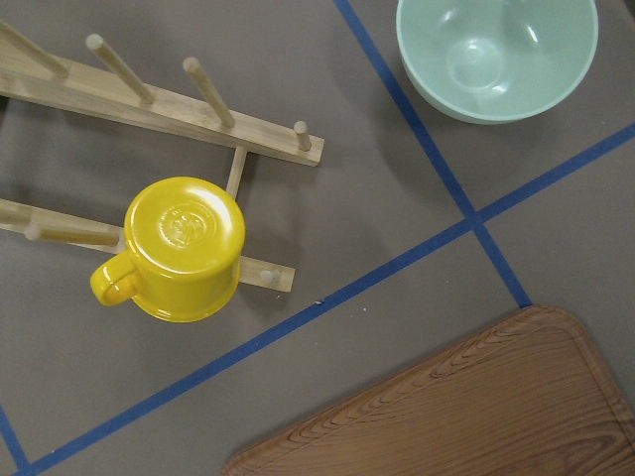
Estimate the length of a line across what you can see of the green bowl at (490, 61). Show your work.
Real size ≈ 12.4 cm
Edges: (403, 61), (590, 61)
Apparent size = 590 - 403 = 187 px
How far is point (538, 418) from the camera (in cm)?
33.0
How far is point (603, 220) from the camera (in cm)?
35.2
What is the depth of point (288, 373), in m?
0.353
